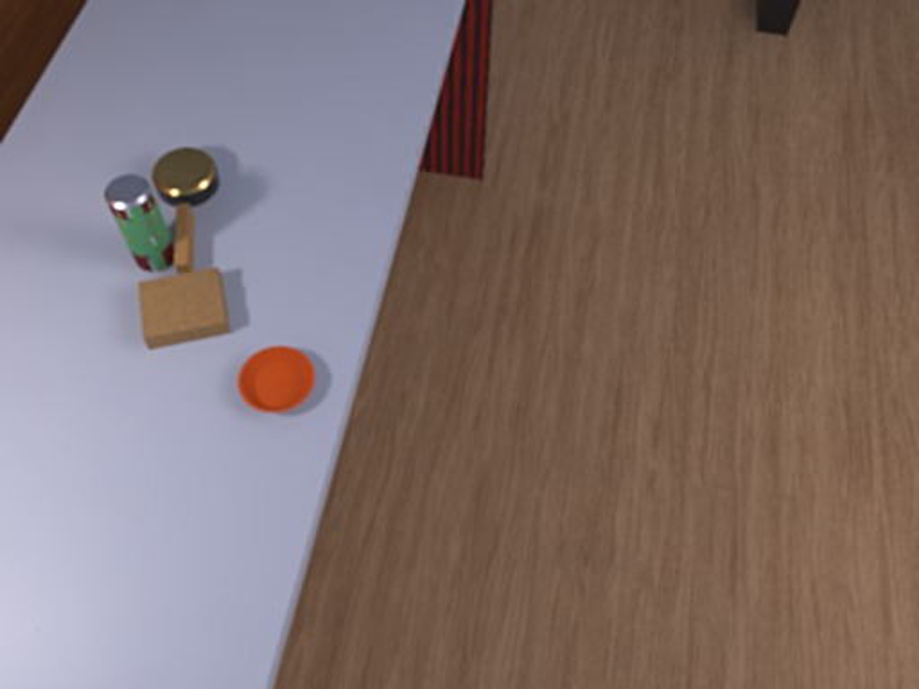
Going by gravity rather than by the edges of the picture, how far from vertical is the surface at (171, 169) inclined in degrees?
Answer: Approx. 90 degrees
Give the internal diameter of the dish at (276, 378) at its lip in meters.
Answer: Approx. 0.082m
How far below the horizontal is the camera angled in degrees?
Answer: Approx. 59 degrees
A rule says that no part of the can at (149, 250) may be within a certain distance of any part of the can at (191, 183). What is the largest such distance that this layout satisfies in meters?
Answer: Approx. 0.055m
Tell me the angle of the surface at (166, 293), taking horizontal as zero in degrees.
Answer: Approx. 0 degrees
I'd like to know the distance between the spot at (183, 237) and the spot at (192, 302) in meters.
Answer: Approx. 0.099m
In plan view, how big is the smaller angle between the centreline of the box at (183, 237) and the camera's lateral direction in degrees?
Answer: Approx. 82 degrees
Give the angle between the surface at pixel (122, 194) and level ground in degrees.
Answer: Approx. 2 degrees
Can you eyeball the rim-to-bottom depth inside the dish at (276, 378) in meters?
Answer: Approx. 0.014m
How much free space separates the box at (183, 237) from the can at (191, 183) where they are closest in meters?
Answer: Approx. 0.016m
